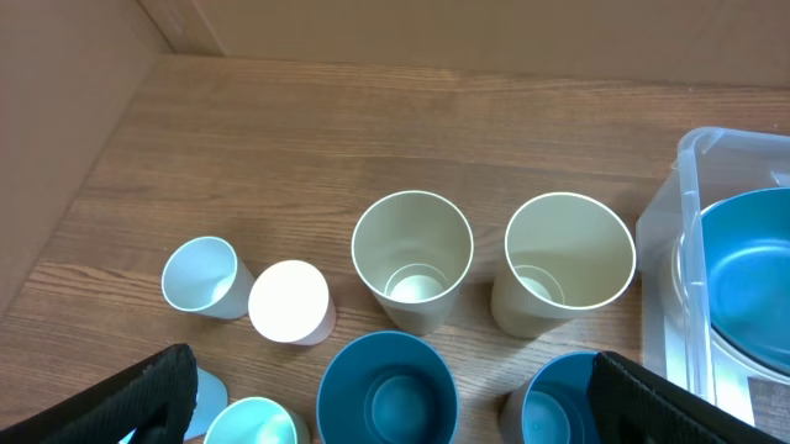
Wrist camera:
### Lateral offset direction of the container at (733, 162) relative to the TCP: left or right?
right

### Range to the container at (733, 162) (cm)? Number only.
36.5

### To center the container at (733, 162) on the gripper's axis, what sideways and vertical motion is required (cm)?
right by 31.0 and down by 3.8

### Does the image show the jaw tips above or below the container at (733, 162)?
below

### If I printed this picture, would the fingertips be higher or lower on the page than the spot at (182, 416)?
higher

